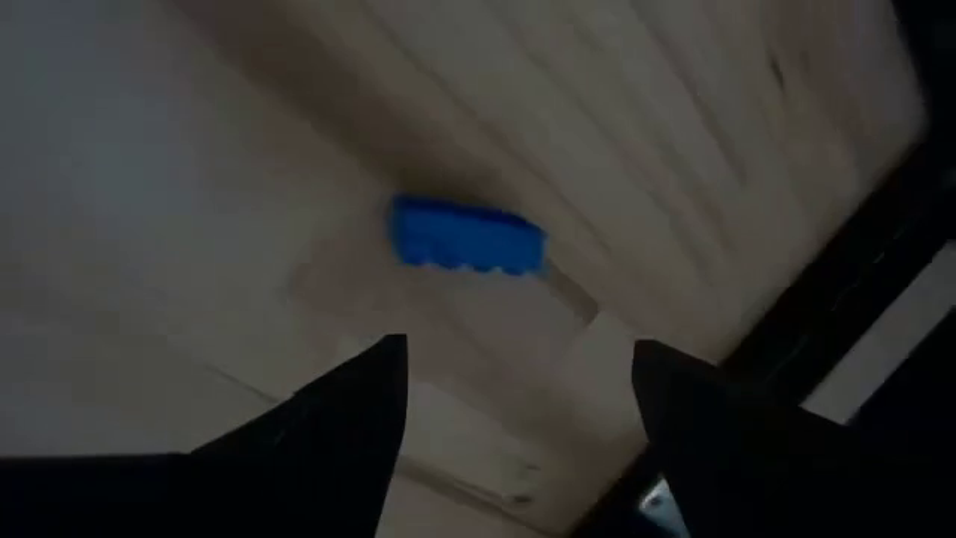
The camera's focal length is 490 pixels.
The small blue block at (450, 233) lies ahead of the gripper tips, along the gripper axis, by 0.096 metres.
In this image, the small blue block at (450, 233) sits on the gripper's left.
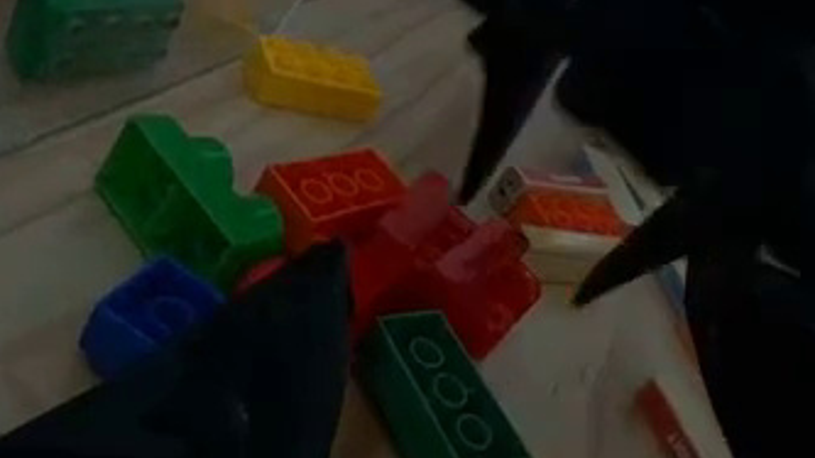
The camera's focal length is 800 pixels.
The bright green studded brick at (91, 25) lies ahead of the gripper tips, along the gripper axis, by 0.218 metres.
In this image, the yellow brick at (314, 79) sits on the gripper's left.
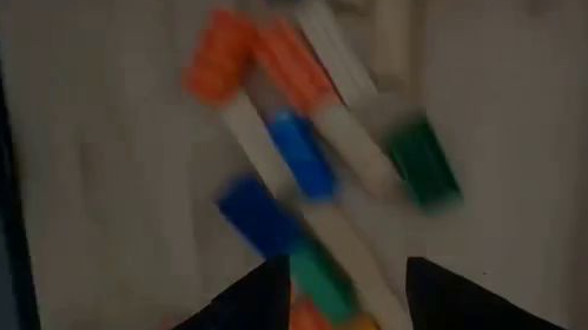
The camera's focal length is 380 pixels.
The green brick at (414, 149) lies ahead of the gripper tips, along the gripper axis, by 0.188 metres.
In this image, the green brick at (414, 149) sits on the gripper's right.
